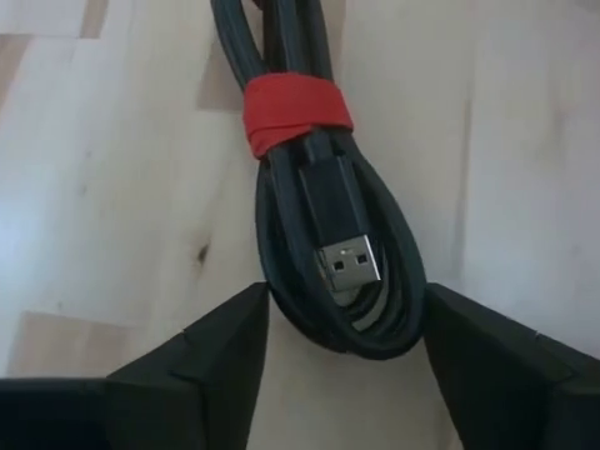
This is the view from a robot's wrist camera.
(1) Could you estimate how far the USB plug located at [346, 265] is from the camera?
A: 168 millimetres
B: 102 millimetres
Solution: B: 102 millimetres
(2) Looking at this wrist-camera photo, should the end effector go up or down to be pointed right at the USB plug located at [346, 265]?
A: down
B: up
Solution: B: up
